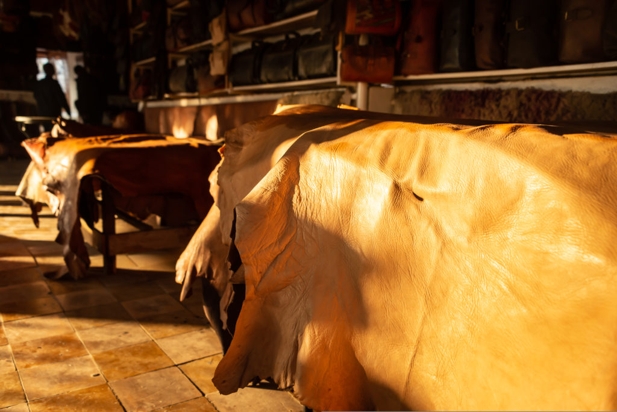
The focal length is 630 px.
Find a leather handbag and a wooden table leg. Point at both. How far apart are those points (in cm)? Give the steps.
Leather handbag: at (367, 63), depth ≈ 400.5 cm
Wooden table leg: at (108, 229), depth ≈ 398.6 cm
Offset across the image ≈ 195.6 cm
Depth offset = 400.5 − 398.6 = 1.9 cm
Total distance = √(offset across the image² + depth offset²) = √(195.6² + 1.9²) = 195.6 cm
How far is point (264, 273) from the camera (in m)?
2.244
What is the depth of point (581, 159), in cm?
189.7
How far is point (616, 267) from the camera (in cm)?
177.2
